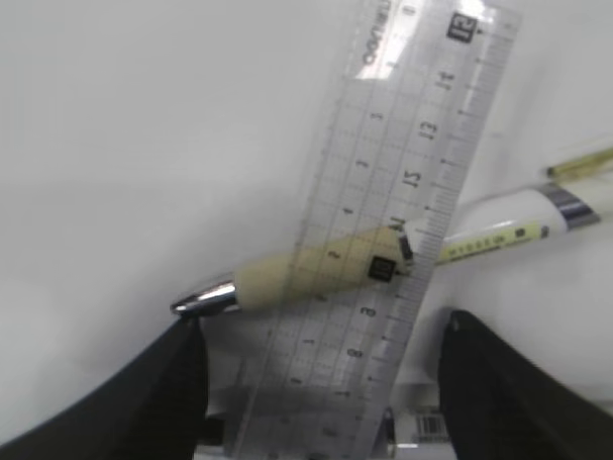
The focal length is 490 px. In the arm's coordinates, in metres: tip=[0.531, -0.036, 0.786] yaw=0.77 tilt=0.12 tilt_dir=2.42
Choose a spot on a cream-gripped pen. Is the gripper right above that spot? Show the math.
Cream-gripped pen: at (303, 276)
Going straight down, the gripper lands at: (320, 327)
Gap right in the picture: about -0.004 m
Gap up in the picture: about 0.018 m
Picture right, in the arm's axes = (cos(yaw), sin(yaw)) = (cos(0.77), sin(0.77)) = (0.718, 0.696)
Picture up, in the arm's axes = (-sin(yaw), cos(yaw)) = (-0.696, 0.718)
Move = gap right * picture right + gap up * picture up = -0.004 * (0.718, 0.696) + 0.018 * (-0.696, 0.718) = (-0.015, 0.010) m
New position = tip + move = (0.531, -0.036) + (-0.015, 0.010) = (0.516, -0.026) m
Length of the move = sqrt((-0.015)^2 + 0.010^2) = 0.018 m
Lined up (within 0.02 m)? 0.018 < 0.02, so yes
